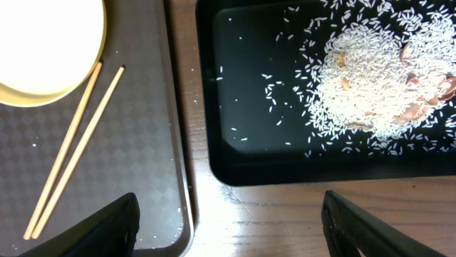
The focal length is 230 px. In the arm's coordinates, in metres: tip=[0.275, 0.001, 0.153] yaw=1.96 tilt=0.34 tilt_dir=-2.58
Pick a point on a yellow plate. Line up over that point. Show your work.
Yellow plate: pixel (53, 29)
Going straight down, the gripper lands at: (235, 144)
Gap right in the image ≈ -0.201 m
Gap up in the image ≈ 0.127 m
Image right, in the arm's axes = (cos(yaw), sin(yaw)) = (cos(1.96), sin(1.96)) = (-0.379, 0.925)
Image up, in the arm's axes = (-sin(yaw), cos(yaw)) = (-0.925, -0.379)
Move = gap right × image right + gap up × image up = -0.201 × (-0.379, 0.925) + 0.127 × (-0.925, -0.379) = (-0.041, -0.234) m
Goal = tip + move = (0.275, 0.001) + (-0.041, -0.234) = (0.234, -0.233) m
Distance to move = √((-0.041)² + (-0.234)²) = 0.238 m
Lined up already (within 0.02 m)? 0.238 ≥ 0.02, so no
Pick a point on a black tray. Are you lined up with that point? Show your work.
Black tray: pixel (239, 24)
Going straight down, the gripper lands at: (235, 144)
Gap right in the image ≈ 0.004 m
Gap up in the image ≈ 0.127 m
Image right, in the arm's axes = (cos(yaw), sin(yaw)) = (cos(1.96), sin(1.96)) = (-0.379, 0.925)
Image up, in the arm's axes = (-sin(yaw), cos(yaw)) = (-0.925, -0.379)
Move = gap right × image right + gap up × image up = 0.004 × (-0.379, 0.925) + 0.127 × (-0.925, -0.379) = (-0.119, -0.044) m
Goal = tip + move = (0.275, 0.001) + (-0.119, -0.044) = (0.156, -0.043) m
Distance to move = √((-0.119)² + (-0.044)²) = 0.127 m
Lined up (within 0.02 m)? 0.127 ≥ 0.02, so no
